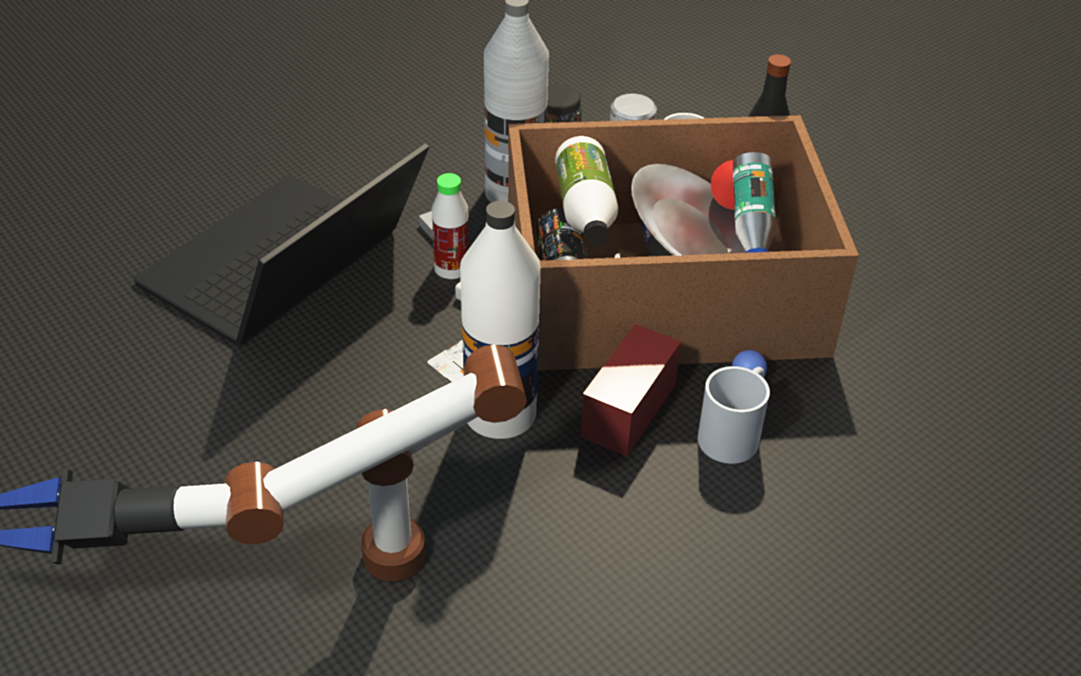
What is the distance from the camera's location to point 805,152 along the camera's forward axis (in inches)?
66.66

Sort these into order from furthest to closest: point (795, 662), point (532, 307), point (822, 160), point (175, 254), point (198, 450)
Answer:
point (822, 160)
point (175, 254)
point (198, 450)
point (532, 307)
point (795, 662)

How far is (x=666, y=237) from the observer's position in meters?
1.642

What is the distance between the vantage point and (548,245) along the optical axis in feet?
5.251

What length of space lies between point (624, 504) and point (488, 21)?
1.102 meters

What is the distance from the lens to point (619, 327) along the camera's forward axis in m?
1.582

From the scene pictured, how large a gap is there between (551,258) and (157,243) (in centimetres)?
58.6

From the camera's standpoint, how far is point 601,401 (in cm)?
148.1

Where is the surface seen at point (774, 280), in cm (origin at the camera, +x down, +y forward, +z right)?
(-6.9, 155.1, 28.3)

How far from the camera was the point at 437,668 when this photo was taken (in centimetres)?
130.4

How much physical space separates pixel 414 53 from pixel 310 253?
0.693 meters

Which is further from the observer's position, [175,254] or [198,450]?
[175,254]

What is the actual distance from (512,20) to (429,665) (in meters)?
0.844

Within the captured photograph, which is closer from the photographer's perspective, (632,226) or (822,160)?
(632,226)

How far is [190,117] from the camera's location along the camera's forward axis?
2.017 m

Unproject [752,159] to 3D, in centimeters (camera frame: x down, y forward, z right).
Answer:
(-22.9, 164.1, 27.1)

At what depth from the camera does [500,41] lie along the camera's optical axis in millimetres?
1700
